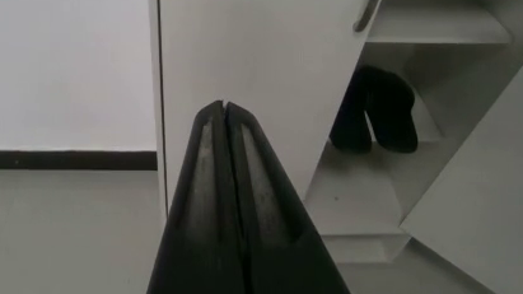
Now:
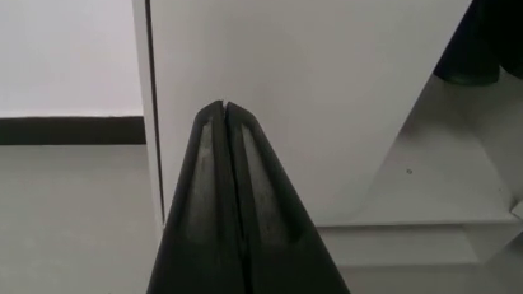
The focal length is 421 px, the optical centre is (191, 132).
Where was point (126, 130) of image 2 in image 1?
[141, 161]
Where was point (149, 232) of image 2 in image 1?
[158, 236]
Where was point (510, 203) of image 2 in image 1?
[400, 220]
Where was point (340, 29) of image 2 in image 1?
[271, 137]
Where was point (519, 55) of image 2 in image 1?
[389, 136]
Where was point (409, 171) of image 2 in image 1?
[336, 197]
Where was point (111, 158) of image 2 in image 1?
[129, 180]
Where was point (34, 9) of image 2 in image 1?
[83, 83]
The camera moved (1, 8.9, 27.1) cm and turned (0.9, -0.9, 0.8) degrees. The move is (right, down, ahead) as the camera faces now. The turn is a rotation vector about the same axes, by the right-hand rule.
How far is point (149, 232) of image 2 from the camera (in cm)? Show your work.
Same point in image 1: (158, 236)
Lens distortion: small
With the camera's turn undone = (158, 236) rotated by (-0.9, 0.9, -0.8) degrees = (166, 243)
Shift in x = 166 − 149 = 17 px
Pixels from centre = 166 − 191 = -25 px
Depth = (focal length × move right − pixels from centre × move ahead) / shift = (421 × 1 − (-25) × 27.1) / 17 = (421 − (-677.5)) / 17 = 1098.5 / 17 = 64.6 cm
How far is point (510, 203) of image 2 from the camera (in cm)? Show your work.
Same point in image 1: (400, 220)
Lens distortion: small
With the camera's turn undone = (400, 220) rotated by (-0.9, 0.9, -0.8) degrees = (410, 225)
Shift in x = 410 − 510 = -100 px
Pixels from centre = 410 − 191 = 219 px
Depth = (focal length × move right − pixels from centre × move ahead) / shift = (421 × 1 − 219 × 27.1) / (-100) = (421 − 5934.9) / (-100) = -5513.9 / (-100) = 55.1 cm
